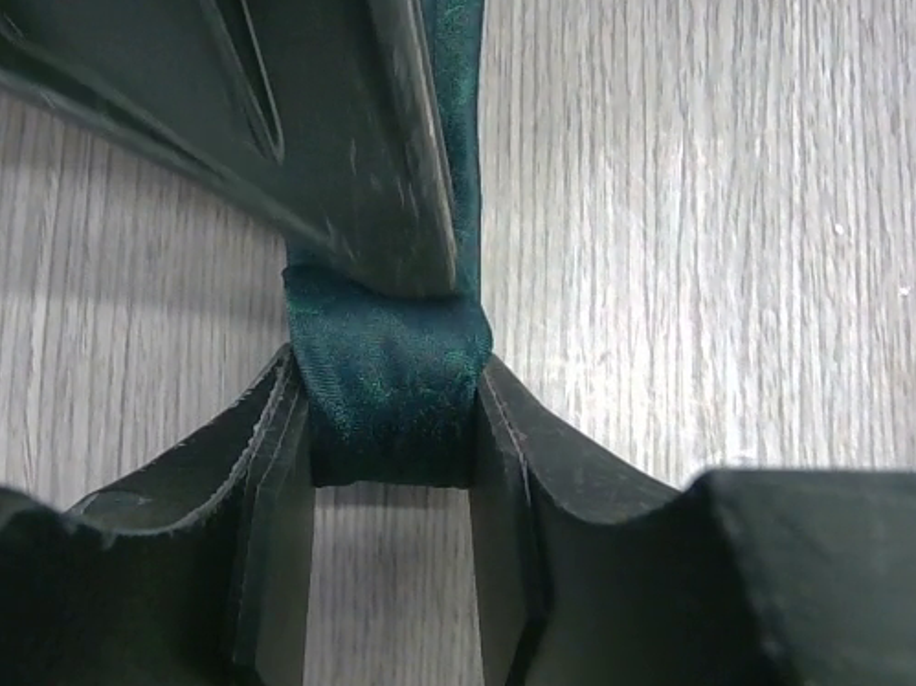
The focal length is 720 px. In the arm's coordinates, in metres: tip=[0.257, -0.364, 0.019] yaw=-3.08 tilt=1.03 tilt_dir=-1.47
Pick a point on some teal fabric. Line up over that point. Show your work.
Teal fabric: pixel (393, 367)
Where the gripper would land: (393, 367)
Offset right in the image ≈ 0.002 m
Offset up in the image ≈ -0.001 m
Image right, in the arm's axes = (cos(yaw), sin(yaw)) = (cos(-3.08), sin(-3.08)) = (-0.998, -0.062)
Image up, in the arm's axes = (-sin(yaw), cos(yaw)) = (0.062, -0.998)
Move = offset right * image right + offset up * image up = 0.002 * (-0.998, -0.062) + (-0.001) * (0.062, -0.998) = (-0.002, 0.001) m
Goal = tip + move = (0.257, -0.364) + (-0.002, 0.001) = (0.255, -0.363) m
Distance to move = sqrt((-0.002)^2 + 0.001^2) = 0.002 m
Lined up before the move (within 0.02 m)? 0.002 < 0.02, so yes
